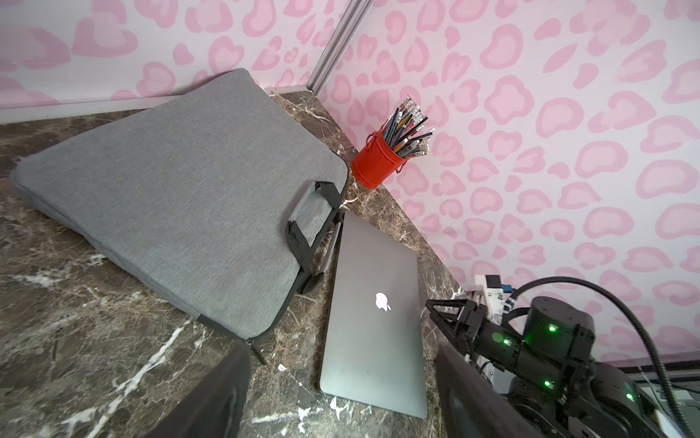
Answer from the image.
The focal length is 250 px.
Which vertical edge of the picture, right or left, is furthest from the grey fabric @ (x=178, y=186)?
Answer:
right
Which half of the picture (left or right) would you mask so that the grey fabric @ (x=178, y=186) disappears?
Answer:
left
